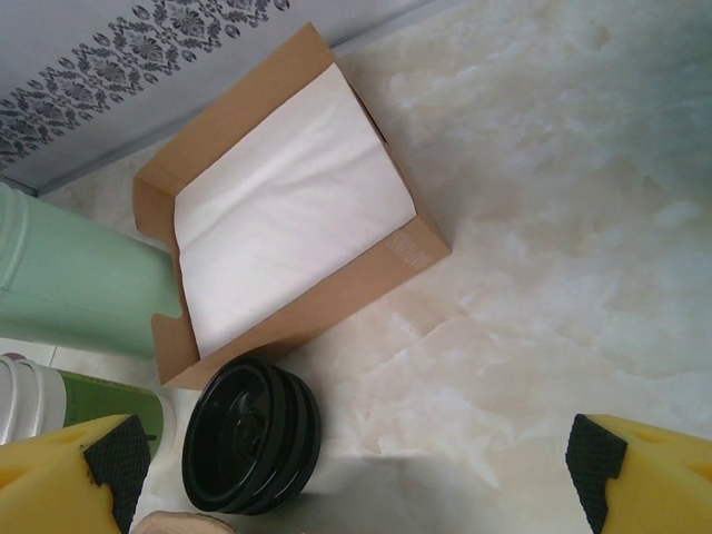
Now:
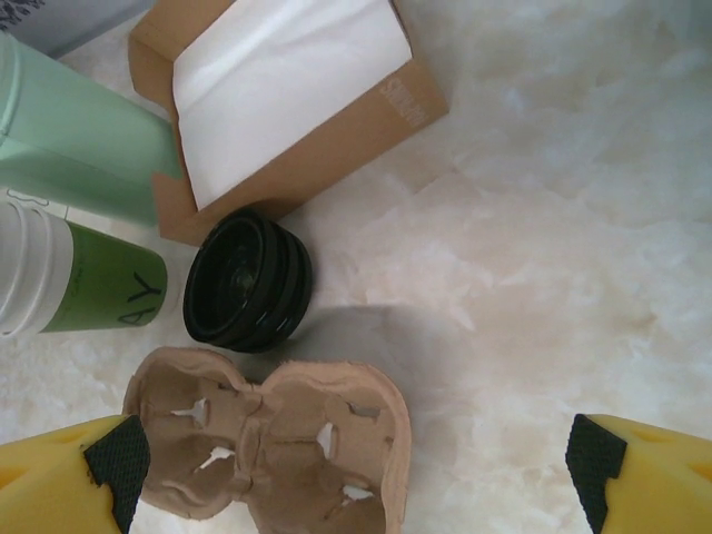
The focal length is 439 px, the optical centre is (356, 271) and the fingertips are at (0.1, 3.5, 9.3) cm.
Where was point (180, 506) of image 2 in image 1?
out of view
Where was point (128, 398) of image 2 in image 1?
out of view
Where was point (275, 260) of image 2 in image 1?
[283, 414]
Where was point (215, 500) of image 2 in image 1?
out of view
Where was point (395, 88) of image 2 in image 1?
[400, 241]
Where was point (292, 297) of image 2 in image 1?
[302, 452]
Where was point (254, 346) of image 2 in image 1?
[263, 507]
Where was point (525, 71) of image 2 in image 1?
[523, 216]
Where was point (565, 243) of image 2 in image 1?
[585, 392]
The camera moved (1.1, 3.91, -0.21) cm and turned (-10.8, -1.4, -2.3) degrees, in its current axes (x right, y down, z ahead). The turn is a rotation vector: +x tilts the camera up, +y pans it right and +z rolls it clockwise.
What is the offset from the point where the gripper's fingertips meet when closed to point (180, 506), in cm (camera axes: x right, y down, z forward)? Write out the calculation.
Same point in image 1: out of view, so can't triangulate
Estimated depth ≈ 26.7 cm
Right of the camera ≈ -10.8 cm
Down from the camera ≈ 14.5 cm
Offset = (right, down, depth) - fingertips = (-10.8, 14.5, 26.7) - (0.1, 3.5, 9.3) = (-10.9, 11.0, 17.4) cm
Between the fingers? no
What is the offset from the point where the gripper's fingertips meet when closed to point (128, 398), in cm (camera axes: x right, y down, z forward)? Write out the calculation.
Same point in image 1: out of view, so can't triangulate
Estimated depth ≈ 30.0 cm
Right of the camera ≈ -15.7 cm
Down from the camera ≈ 8.8 cm
Offset = (right, down, depth) - fingertips = (-15.7, 8.8, 30.0) - (0.1, 3.5, 9.3) = (-15.8, 5.3, 20.7) cm
Between the fingers? no
